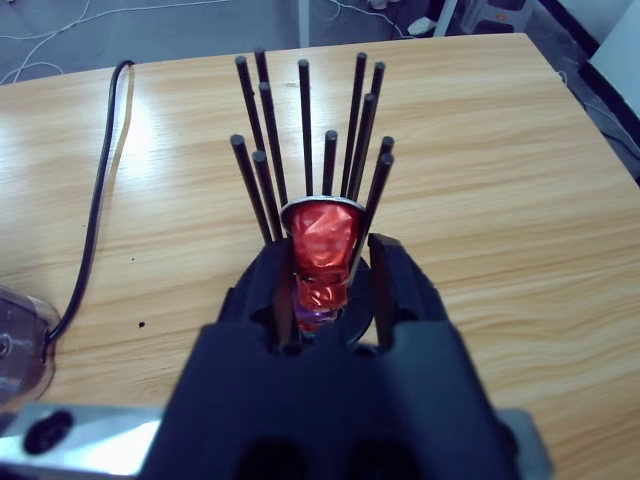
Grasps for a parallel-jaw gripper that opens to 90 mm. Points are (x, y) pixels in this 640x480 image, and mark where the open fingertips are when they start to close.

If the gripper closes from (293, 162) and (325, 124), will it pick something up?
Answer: No

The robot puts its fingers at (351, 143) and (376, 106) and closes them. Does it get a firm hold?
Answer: Yes

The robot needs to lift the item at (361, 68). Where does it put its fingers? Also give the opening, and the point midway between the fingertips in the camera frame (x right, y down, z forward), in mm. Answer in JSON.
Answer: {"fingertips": [[327, 117], [394, 128]], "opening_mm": 35, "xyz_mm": [16, -67, 152]}

